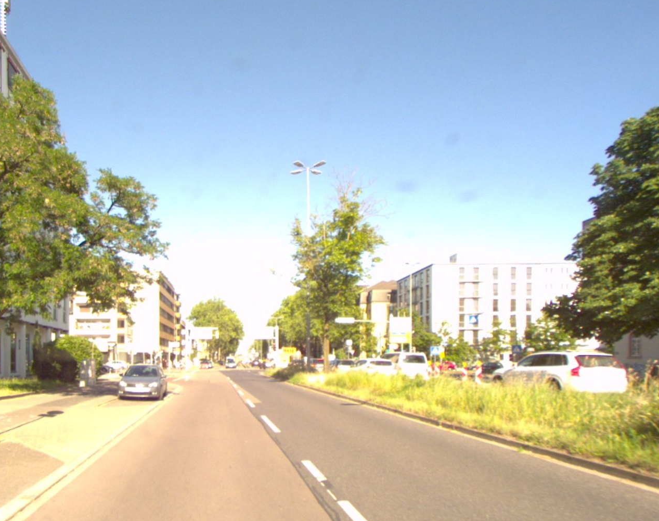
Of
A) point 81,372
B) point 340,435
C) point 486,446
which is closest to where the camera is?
point 486,446

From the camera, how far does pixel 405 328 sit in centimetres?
5318

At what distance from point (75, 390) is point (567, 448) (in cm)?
2114

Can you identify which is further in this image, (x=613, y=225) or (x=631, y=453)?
(x=613, y=225)

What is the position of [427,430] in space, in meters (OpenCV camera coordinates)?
(2.10, 3.81, 10.86)

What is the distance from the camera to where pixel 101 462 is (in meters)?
6.82

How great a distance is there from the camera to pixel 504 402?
35.3ft

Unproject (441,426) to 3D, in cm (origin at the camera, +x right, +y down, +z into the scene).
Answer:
(235, 366, 1076)

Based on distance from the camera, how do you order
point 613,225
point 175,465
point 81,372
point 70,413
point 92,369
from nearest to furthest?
1. point 175,465
2. point 70,413
3. point 92,369
4. point 81,372
5. point 613,225

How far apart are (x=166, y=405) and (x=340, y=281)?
13.3 m

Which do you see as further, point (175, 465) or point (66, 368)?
point (66, 368)

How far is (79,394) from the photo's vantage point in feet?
61.2

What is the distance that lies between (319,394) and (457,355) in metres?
68.1

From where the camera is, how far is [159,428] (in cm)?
1077

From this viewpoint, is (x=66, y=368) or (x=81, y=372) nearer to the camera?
(x=66, y=368)

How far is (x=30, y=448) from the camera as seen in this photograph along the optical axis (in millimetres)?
7258

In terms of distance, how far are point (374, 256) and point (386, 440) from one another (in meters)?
18.3

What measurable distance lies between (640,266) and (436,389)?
2260 cm

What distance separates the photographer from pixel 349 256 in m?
24.8

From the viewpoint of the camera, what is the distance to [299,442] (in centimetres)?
903

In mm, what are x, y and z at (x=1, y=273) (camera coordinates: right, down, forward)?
(-10769, 189, 13816)

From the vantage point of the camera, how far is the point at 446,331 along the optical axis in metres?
84.3

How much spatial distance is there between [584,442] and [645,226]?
1096 inches
